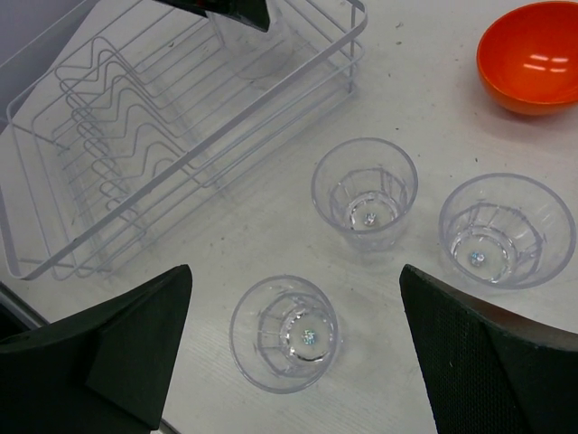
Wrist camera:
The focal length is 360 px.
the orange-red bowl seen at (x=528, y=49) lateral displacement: right by 8.8 in
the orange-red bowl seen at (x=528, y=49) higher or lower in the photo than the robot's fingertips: higher
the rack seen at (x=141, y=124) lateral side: left
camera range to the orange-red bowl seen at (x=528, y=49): 13.3 in
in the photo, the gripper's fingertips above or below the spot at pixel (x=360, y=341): above
